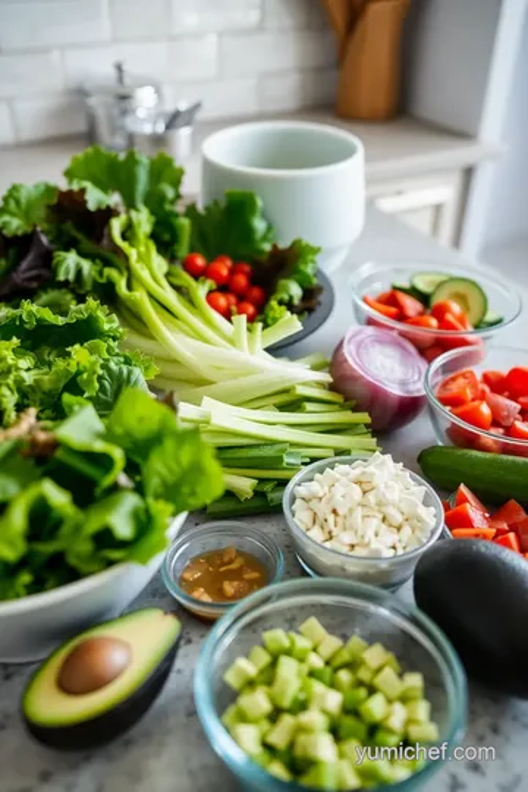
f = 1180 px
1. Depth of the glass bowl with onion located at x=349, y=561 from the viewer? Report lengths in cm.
75.0
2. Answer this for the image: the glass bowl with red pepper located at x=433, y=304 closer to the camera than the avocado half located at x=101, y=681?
No
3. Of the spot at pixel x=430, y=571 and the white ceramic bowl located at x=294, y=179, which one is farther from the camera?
white ceramic bowl located at x=294, y=179
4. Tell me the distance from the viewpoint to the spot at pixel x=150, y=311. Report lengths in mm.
933
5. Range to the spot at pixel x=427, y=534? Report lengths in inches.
30.1
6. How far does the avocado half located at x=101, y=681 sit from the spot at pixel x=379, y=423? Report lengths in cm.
32.2
